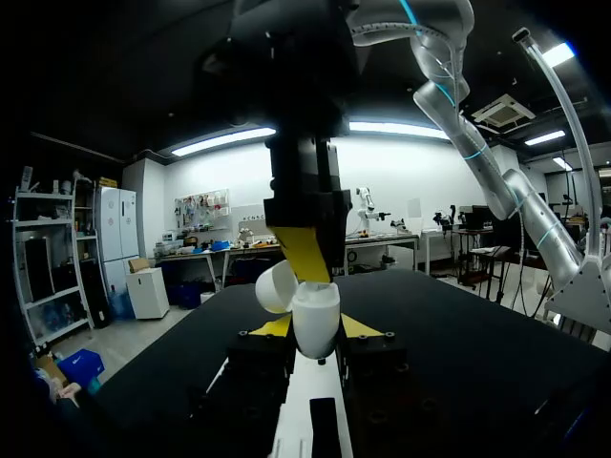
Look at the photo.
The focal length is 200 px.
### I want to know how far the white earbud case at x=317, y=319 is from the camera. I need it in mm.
From the viewpoint of this photo, the white earbud case at x=317, y=319 is 92 mm away.

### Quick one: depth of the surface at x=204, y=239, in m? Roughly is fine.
The surface at x=204, y=239 has a depth from the camera of 3.01 m.

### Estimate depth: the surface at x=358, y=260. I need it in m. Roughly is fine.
From the viewpoint of this photo, the surface at x=358, y=260 is 3.12 m away.

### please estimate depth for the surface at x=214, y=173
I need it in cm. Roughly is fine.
Relative to the camera, the surface at x=214, y=173 sits at a depth of 301 cm.

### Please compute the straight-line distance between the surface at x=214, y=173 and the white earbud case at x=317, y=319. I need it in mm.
A straight line from the surface at x=214, y=173 to the white earbud case at x=317, y=319 would be 3639 mm long.

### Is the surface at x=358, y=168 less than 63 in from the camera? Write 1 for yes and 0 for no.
0

